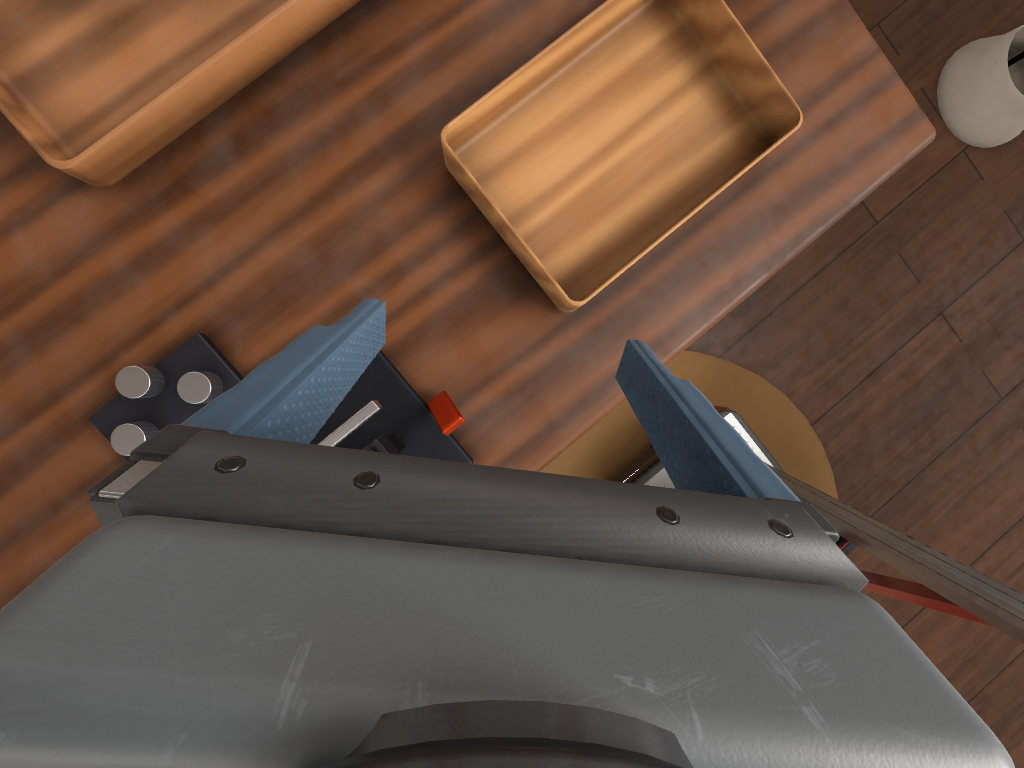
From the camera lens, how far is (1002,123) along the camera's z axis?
4.100ft

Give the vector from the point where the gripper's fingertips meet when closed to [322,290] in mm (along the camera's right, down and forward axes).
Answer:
(-202, -78, 205)

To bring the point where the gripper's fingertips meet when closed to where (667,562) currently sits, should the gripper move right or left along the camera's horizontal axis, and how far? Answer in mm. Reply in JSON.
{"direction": "right", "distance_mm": 30}

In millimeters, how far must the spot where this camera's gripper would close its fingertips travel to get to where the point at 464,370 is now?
225

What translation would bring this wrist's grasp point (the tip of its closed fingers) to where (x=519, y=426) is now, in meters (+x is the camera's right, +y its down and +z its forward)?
(0.012, 0.071, 0.225)

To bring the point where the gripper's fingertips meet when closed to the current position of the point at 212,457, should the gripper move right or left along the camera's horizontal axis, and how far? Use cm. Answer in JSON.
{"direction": "left", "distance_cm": 5.1}

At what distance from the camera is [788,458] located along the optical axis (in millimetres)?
1288

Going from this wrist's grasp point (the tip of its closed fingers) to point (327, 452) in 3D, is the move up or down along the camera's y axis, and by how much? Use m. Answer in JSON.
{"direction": "down", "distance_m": 0.037}

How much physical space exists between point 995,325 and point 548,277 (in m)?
1.924

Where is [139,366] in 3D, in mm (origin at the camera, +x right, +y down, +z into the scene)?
(-366, -17, 375)

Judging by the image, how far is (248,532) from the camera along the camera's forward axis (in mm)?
57

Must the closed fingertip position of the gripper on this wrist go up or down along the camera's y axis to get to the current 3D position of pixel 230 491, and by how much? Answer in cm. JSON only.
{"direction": "down", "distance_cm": 4.1}

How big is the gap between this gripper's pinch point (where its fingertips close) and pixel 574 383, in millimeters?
242

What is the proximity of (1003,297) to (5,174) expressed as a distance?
95.98 inches

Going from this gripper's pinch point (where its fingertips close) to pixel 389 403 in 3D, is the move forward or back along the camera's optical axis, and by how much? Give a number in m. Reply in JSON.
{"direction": "forward", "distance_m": 0.201}

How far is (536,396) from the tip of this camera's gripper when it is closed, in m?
0.231

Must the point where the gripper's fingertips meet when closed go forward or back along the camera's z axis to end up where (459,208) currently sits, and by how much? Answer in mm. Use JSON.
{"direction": "forward", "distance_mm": 214}

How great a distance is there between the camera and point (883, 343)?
1310 mm

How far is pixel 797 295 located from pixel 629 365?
1438 mm

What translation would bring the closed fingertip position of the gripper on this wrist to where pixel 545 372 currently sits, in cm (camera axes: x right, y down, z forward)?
(4.1, 1.0, 22.6)
